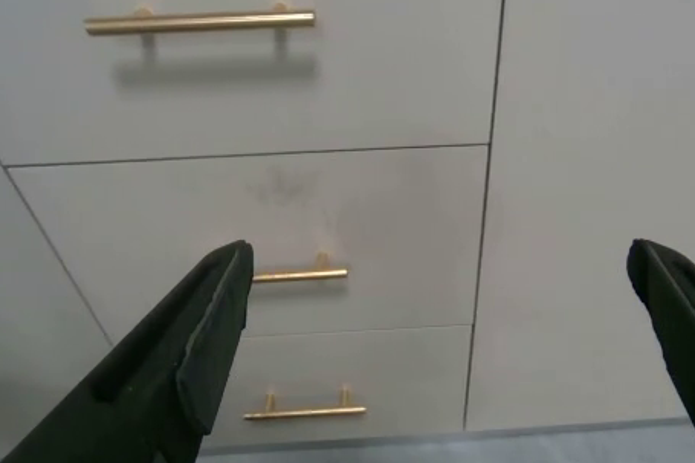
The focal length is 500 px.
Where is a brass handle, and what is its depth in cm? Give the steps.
Position in the image: (139, 23)
Edges: (84, 24), (315, 15)
Apparent size = √((315 − 84)² + (24 − 15)²) = 231 px
Real size ≈ 14.2 cm
Depth = focal length × real size ÷ apparent size = 500 × 14.2 ÷ 231 = 30.7 cm
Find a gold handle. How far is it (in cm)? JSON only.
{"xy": [345, 410], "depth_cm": 59.3}
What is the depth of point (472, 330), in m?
0.556
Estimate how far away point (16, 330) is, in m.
0.501
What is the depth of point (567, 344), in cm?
58.7
